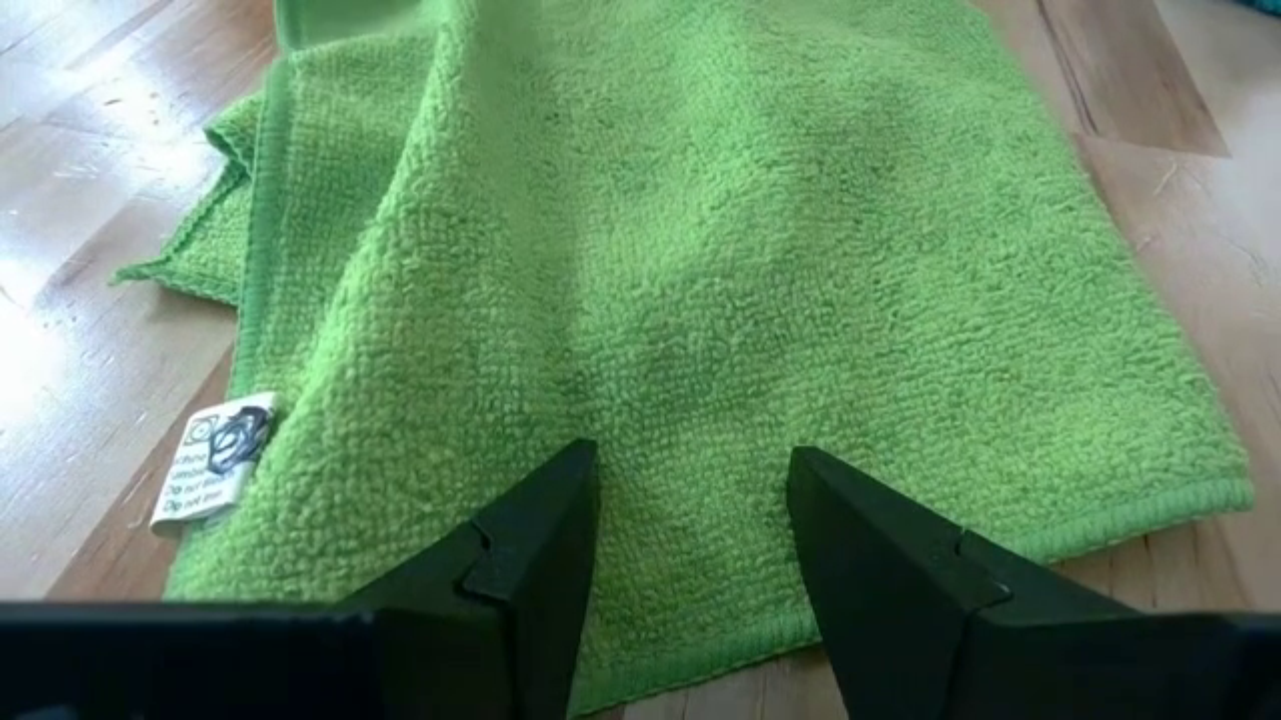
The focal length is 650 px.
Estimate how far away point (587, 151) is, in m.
0.152
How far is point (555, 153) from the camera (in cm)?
15.0
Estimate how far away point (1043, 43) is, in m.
0.192
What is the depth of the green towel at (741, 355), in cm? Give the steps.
Actual size: about 18.1 cm
Endpoints: (237, 355), (1189, 355)
Size in the image = 1189 - 237 = 952 px
Depth = focal length * actual size / size in the image = 650 * 18.1 / 952 = 12.4 cm
